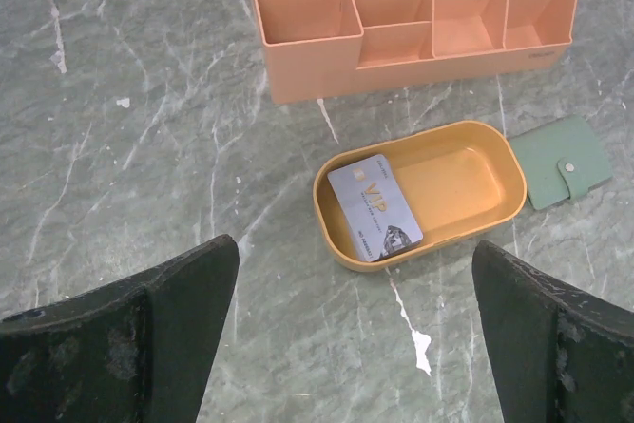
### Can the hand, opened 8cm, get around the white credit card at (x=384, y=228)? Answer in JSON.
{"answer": true}

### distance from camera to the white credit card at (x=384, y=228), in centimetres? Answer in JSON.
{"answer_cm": 34.8}

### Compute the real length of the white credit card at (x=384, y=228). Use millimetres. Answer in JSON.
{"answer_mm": 87}

